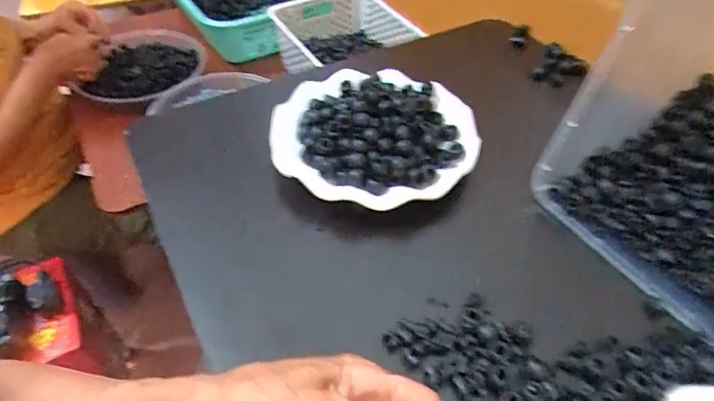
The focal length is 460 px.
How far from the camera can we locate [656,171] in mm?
363

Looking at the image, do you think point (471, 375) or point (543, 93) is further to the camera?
point (543, 93)

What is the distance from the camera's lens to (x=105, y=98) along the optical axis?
799mm

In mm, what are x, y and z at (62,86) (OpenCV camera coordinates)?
(-512, -198, 798)

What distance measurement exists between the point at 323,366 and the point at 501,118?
0.418 m

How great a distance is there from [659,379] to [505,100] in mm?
369

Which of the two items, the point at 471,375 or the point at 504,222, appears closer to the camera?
the point at 471,375

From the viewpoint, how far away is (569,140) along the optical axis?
1.177ft

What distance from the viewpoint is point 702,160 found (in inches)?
14.06

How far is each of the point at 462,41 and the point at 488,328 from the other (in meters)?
0.423

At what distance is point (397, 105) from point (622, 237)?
211 mm

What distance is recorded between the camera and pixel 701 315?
31.7 centimetres

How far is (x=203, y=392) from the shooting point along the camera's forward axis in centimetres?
23.7

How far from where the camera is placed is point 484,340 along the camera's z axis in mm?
302

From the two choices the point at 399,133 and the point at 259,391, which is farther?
the point at 399,133

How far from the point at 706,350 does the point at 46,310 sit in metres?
0.862

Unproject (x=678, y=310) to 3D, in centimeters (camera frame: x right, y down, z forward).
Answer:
(22.6, 7.8, 32.3)

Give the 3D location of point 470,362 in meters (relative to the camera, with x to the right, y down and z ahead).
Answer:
(0.073, 0.104, 0.294)

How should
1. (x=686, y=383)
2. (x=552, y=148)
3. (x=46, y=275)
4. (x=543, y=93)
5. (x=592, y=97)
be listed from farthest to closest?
(x=46, y=275), (x=543, y=93), (x=552, y=148), (x=592, y=97), (x=686, y=383)

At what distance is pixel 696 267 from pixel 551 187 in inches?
4.53

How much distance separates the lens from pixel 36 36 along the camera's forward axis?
2.904 feet

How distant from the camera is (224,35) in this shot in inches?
39.12

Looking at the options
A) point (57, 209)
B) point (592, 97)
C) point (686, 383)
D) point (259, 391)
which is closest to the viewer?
point (259, 391)
